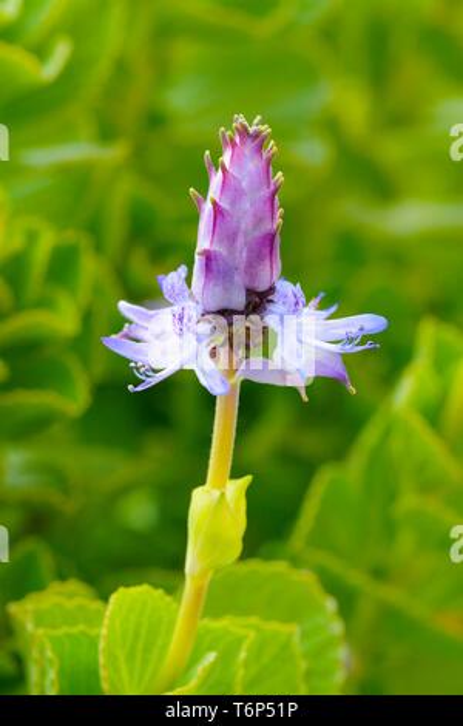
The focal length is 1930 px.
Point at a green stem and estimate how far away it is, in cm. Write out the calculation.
Position in the image: (204, 578)
Opposite edges: (161, 692), (235, 383)
Size in the image = √((235 − 161)² + (692 − 383)²) = 318 px
True size ≈ 4.3 cm
Depth = focal length × true size / size in the image = 1930 × 4.3 / 318 = 26.1 cm
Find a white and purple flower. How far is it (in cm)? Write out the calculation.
Position in the image: (239, 292)
Opposite edges: (227, 391), (239, 116)
Size in the image = √((239 − 227)² + (391 − 116)²) = 275 px
True size ≈ 3.5 cm
Depth = focal length × true size / size in the image = 1930 × 3.5 / 275 = 24.6 cm
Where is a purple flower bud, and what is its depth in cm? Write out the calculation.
Position in the image: (238, 221)
Opposite edges: (227, 309), (255, 119)
Size in the image = √((255 − 227)² + (309 − 119)²) = 192 px
True size ≈ 2.4 cm
Depth = focal length × true size / size in the image = 1930 × 2.4 / 192 = 24.1 cm
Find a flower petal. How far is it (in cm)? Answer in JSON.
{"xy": [349, 326], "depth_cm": 24.9}
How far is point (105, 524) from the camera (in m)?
0.382
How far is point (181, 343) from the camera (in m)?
0.246
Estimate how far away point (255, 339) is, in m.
0.247
